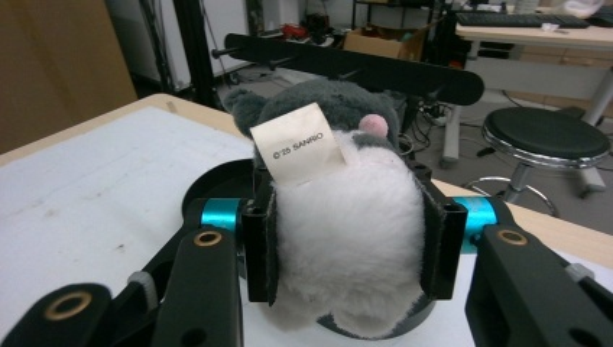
<question>Need to know if the surface at x=450, y=57 is further from the camera than the surface at x=81, y=58.</question>
<answer>Yes.</answer>
<question>depth from camera for the surface at x=116, y=94</question>
<answer>Approx. 1.81 metres.</answer>
<question>Between the surface at x=83, y=75 and the surface at x=44, y=233, which is nearer the lens?</question>
<answer>The surface at x=44, y=233.</answer>
